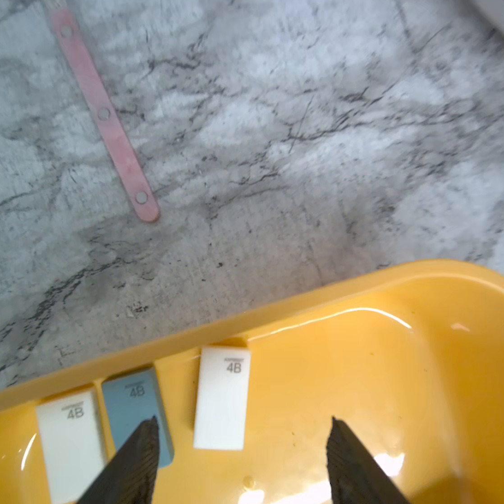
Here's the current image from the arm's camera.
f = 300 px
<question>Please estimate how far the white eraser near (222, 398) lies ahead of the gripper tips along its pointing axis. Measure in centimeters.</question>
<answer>Close to 3.9cm.</answer>
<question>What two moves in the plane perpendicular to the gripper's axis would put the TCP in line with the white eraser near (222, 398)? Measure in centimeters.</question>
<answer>The alignment correction needed for the white eraser near (222, 398) in the tool frame is 0.7cm left and 3.1cm down.</answer>
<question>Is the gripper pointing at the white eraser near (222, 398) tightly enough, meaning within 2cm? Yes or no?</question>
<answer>no</answer>
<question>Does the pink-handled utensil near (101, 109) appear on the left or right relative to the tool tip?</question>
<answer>Left, no doubt.</answer>
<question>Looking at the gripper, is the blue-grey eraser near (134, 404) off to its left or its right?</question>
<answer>Going by the photo, left.</answer>
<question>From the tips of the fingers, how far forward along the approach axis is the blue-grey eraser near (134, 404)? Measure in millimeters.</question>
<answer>37mm in the pointing direction.</answer>
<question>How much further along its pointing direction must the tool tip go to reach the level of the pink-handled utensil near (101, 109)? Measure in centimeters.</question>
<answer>Something like 10.7cm.</answer>
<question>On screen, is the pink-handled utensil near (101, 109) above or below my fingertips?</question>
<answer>In the photo, the pink-handled utensil near (101, 109) is above the fingertips.</answer>
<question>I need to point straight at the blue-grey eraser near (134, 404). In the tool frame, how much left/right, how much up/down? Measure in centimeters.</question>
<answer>It's 4.8cm left and 3.2cm down in the gripper's frame.</answer>
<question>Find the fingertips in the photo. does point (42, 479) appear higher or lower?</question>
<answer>Point (42, 479) is lower in the photo.</answer>
